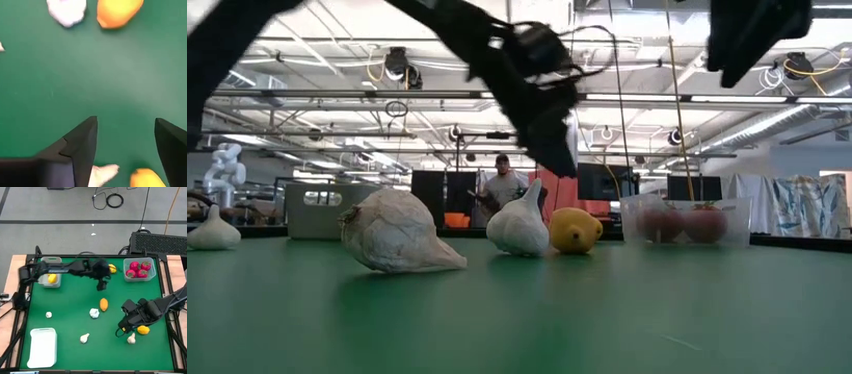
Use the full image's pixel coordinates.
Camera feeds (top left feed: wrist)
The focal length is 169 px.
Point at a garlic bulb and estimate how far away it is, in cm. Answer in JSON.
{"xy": [67, 11], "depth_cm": 24.4}
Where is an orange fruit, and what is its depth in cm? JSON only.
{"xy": [119, 11], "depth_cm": 22.5}
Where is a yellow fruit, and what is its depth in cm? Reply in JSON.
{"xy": [147, 178], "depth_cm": 23.2}
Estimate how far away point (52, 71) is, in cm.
26.9
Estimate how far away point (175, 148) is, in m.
0.078
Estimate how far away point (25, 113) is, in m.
0.270
